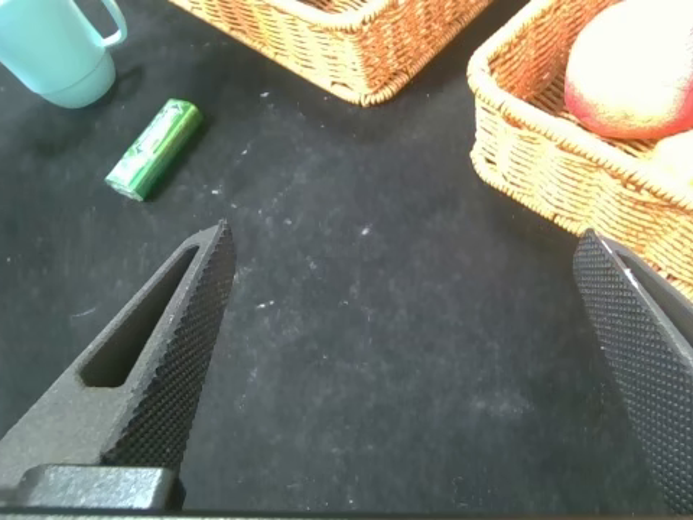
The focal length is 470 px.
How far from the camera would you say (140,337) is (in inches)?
3.69

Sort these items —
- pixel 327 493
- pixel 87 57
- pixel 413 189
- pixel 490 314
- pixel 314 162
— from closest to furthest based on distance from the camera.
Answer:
pixel 327 493
pixel 490 314
pixel 413 189
pixel 314 162
pixel 87 57

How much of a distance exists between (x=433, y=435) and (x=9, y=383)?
0.26m

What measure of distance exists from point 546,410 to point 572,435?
15mm

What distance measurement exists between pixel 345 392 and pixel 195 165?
209mm

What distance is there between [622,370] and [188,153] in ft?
1.09

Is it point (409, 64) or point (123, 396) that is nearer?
point (123, 396)

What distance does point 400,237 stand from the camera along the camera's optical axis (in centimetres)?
27.7

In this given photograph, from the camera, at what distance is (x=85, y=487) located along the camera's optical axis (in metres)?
0.07

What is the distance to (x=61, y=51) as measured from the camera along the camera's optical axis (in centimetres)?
38.4

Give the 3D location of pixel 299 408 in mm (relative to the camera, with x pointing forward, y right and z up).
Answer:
(243, -24, -76)

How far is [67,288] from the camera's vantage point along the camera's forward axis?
1.061 ft

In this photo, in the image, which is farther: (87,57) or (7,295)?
(87,57)

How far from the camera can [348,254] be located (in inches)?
11.04

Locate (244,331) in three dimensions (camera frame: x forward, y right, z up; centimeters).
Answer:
(27.4, -5.8, -4.1)

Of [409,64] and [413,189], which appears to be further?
[409,64]

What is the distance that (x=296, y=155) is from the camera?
331 millimetres

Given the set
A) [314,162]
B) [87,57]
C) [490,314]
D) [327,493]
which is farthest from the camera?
[87,57]

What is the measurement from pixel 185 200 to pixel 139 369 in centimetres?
27.1

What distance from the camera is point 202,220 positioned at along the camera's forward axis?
32.3cm

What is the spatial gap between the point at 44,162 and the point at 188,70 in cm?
14.2

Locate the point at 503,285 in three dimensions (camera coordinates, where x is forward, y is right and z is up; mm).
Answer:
(246, 84, -13)

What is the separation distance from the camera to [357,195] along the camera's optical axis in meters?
0.30
